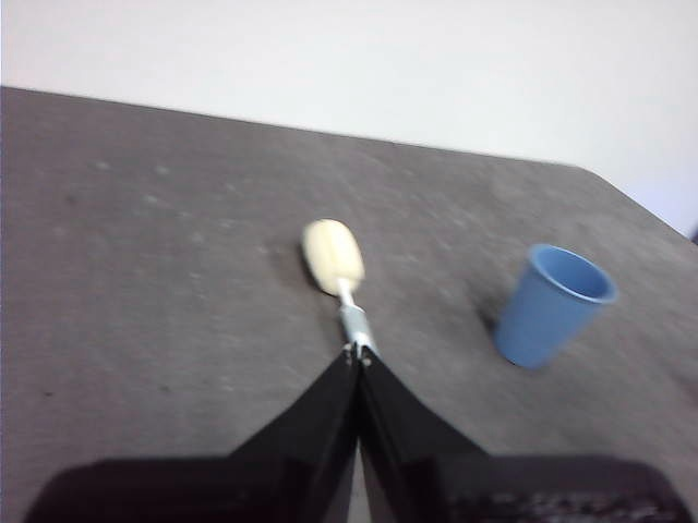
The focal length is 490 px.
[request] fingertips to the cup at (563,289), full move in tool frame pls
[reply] right: 0.181 metres, down: 0.104 metres, forward: 0.286 metres
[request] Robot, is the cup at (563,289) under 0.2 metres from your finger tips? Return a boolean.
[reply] false
